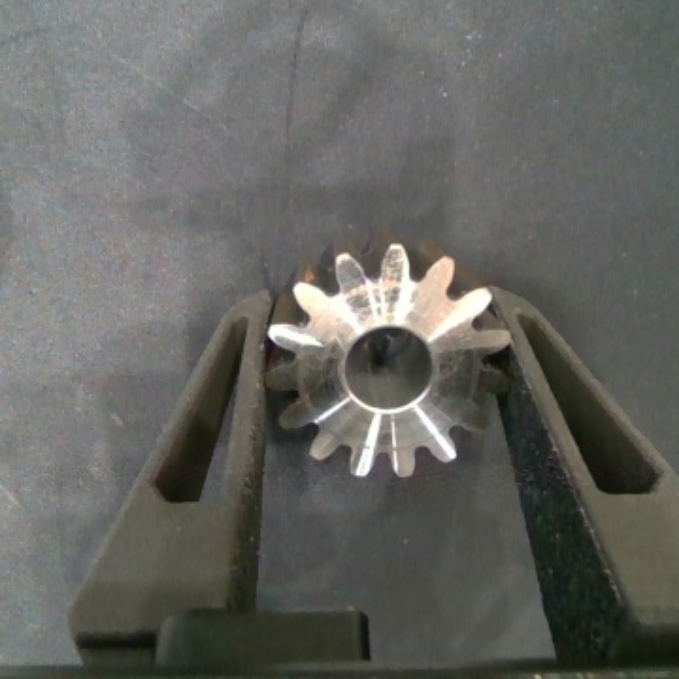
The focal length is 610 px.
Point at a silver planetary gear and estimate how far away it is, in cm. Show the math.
Position in the image: (389, 347)
Endpoints: (270, 328), (478, 388)
Size in the image = √((478 - 270)² + (388 - 328)²) = 216 px
True size ≈ 3.8 cm
Distance = focal length × true size / size in the image = 610 × 3.8 / 216 = 10.7 cm
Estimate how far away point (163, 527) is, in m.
0.07
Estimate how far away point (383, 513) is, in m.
0.14
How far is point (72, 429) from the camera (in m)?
0.13
